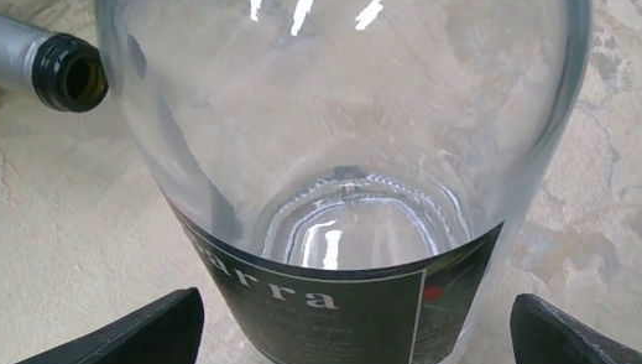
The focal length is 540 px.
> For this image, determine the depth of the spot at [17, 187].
25.6 centimetres
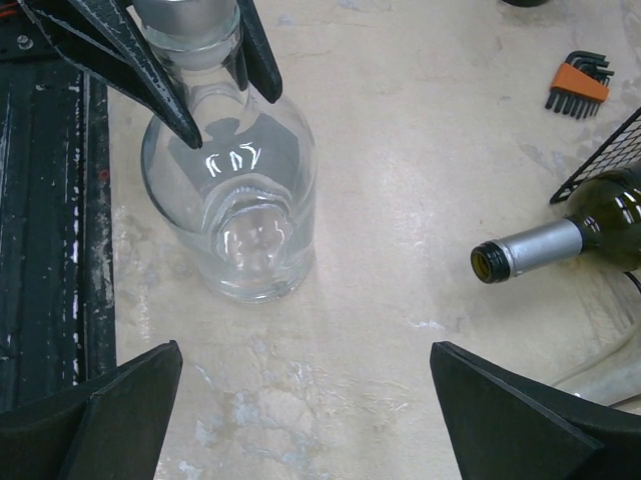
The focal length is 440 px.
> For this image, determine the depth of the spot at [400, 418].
30.3 centimetres
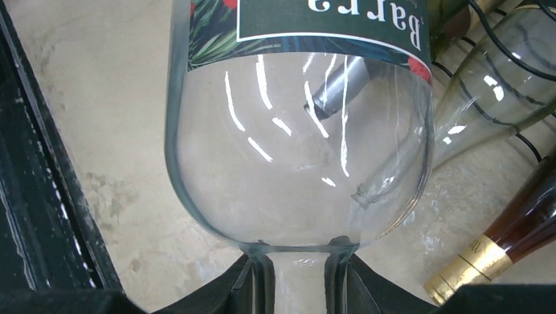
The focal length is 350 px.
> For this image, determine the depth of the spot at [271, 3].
8.6 centimetres
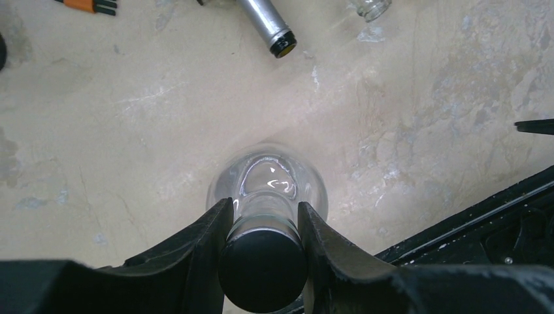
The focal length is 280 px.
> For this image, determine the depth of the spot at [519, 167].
34.8 centimetres
